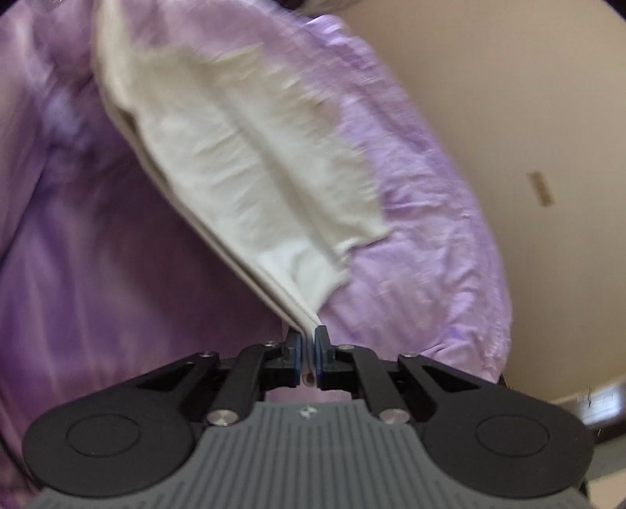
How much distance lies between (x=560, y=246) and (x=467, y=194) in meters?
1.165

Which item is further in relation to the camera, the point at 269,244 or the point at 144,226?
the point at 269,244

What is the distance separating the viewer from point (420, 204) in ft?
2.457

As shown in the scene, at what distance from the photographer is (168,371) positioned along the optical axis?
7.5cm

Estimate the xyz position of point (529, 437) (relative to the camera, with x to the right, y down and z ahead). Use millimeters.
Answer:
(47, 37, 41)

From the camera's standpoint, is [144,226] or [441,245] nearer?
[144,226]

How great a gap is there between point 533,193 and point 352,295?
1900 mm

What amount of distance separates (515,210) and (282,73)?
5.997 ft

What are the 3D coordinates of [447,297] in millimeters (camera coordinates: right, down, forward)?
(339, 84, 666)

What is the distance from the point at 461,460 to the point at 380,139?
84.4cm

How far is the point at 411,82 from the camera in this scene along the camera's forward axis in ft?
5.530

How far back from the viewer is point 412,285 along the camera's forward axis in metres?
0.536

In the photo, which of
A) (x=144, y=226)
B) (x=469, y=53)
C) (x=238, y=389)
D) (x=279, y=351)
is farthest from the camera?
(x=469, y=53)

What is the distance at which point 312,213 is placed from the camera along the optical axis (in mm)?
475

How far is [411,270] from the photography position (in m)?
0.554

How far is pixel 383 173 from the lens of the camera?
684 mm

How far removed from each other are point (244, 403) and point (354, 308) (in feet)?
1.133

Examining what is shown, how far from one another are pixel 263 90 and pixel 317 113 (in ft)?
0.468

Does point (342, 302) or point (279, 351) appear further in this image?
point (342, 302)

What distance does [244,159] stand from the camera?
41.3 centimetres

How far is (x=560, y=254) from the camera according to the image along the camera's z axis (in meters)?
1.524

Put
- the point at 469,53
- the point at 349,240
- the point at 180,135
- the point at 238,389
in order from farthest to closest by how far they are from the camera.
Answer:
the point at 469,53
the point at 349,240
the point at 180,135
the point at 238,389

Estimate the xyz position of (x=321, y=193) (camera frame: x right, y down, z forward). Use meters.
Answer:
(0.021, -0.123, 0.511)
